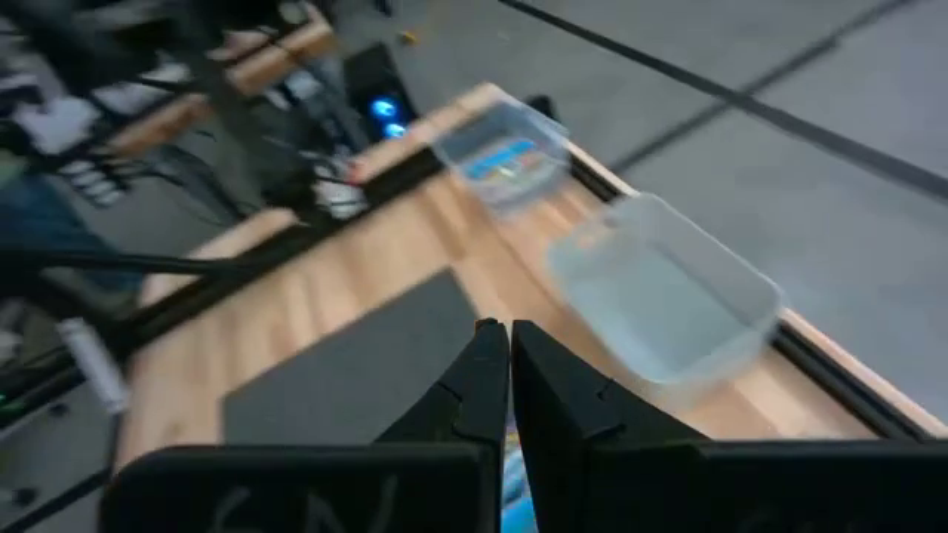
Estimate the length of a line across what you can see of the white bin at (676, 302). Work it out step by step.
Physical span ≈ 20.3 cm
Opposite edges: (606, 207), (733, 374)
Span in pixels = sqrt((733 - 606)^2 + (374 - 207)^2) = 210 px
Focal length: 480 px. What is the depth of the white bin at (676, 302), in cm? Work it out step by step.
Depth = focal length * physical span / span in pixels = 480 * 20.3 / 210 = 46.4 cm
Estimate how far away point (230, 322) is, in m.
0.740
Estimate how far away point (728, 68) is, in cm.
209.9
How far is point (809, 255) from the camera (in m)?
1.415
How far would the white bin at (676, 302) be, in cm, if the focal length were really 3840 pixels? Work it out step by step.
Depth = focal length * physical span / span in pixels = 3840 * 20.3 / 210 = 371.2 cm
